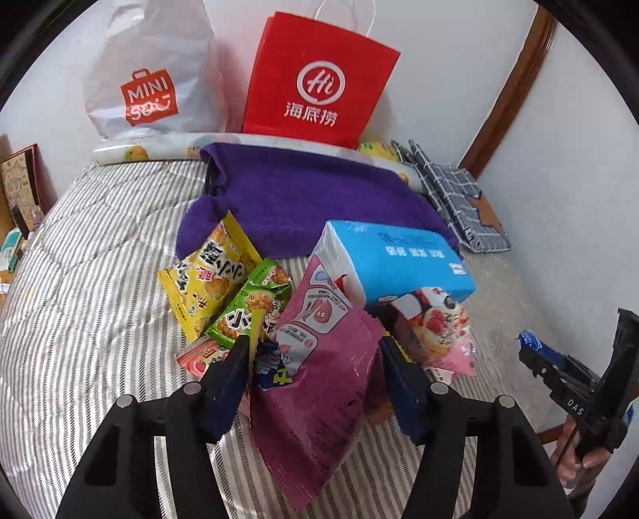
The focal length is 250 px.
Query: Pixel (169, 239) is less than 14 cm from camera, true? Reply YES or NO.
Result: NO.
